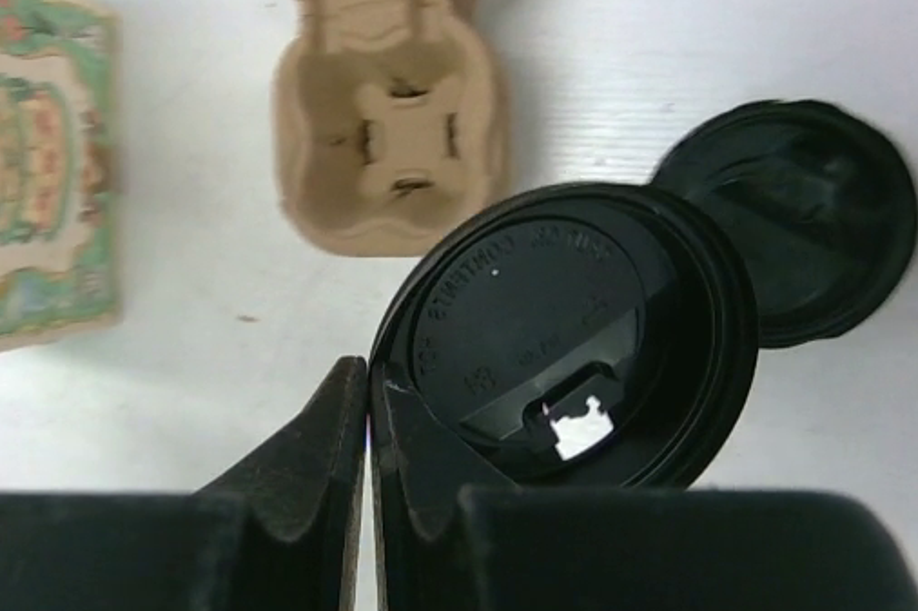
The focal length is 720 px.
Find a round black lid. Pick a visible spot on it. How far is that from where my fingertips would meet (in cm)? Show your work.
Where the fingertips would meet: at (366, 374), depth ≈ 14.9 cm
Round black lid: at (810, 191), depth ≈ 26.2 cm
Ahead = object depth - fingertip depth = 26.2 - 14.9 = 11.3 cm
Right of the fingertips ≈ 16.2 cm
Down from the fingertips ≈ -5.3 cm
Straight-line distance = √(ahead² + right² + down²) = √(11.3² + 16.2² + (-5.3)²) = 20.5 cm
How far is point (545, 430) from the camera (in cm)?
16.9
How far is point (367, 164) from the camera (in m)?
0.360
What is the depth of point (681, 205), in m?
0.155
